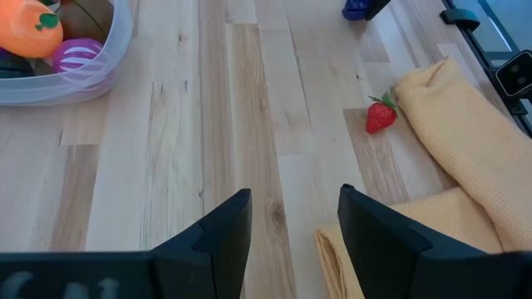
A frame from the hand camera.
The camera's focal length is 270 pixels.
> In a left-to-right scan of the image, is the yellow cloth at <477, 144> met before or after the midpoint?
After
> If you index the photo as a matrix with rows counted from the top, does the smooth orange toy fruit at <30, 25> sit in a later row than the small red toy strawberry at <381, 111>?
No
> In the camera image, which way should you not move to go from the smooth orange toy fruit at <30, 25> toward the small red toy strawberry at <381, 111>, left or right?
Left
> Suppose a half-photo thumbnail must include the smooth orange toy fruit at <30, 25>. Which half, left or right, should it show?
Left
> Going by the picture, should the yellow cloth at <477, 144> be shifted left or right to make it more off-centre?
Right
> Sweeping your gaze down the frame from its upper edge, which would you notice first, the small red toy strawberry at <381, 111> or the smooth orange toy fruit at <30, 25>?
The smooth orange toy fruit
